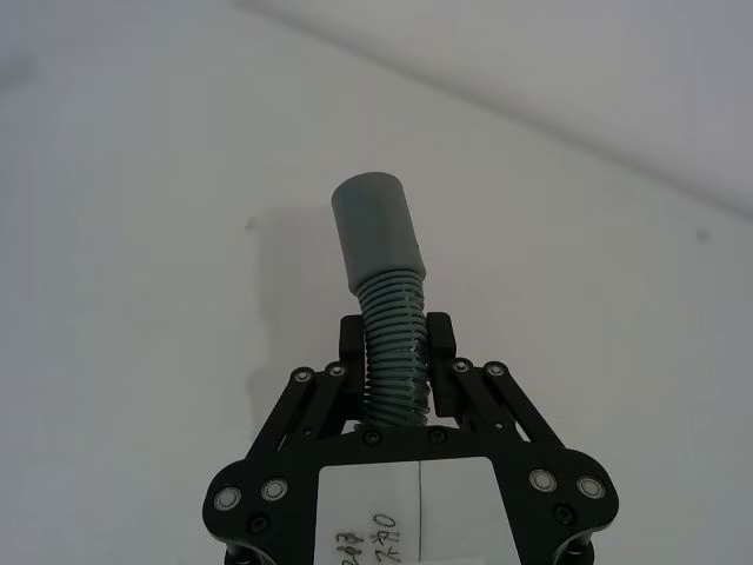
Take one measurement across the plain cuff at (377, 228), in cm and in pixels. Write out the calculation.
Physical span ≈ 2.9 cm
Edges: (340, 239), (411, 220)
Span in the image = √((411 − 340)² + (239 − 220)²) = 73 px
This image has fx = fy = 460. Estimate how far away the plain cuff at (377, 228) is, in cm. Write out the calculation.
Depth = focal length × physical span ÷ span in the image = 460 × 2.9 ÷ 73 = 18.3 cm
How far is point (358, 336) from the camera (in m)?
0.165
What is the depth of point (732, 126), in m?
0.299
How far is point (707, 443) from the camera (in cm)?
21.8
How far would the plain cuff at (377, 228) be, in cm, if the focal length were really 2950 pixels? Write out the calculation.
Depth = focal length × physical span ÷ span in the image = 2950 × 2.9 ÷ 73 = 117.2 cm
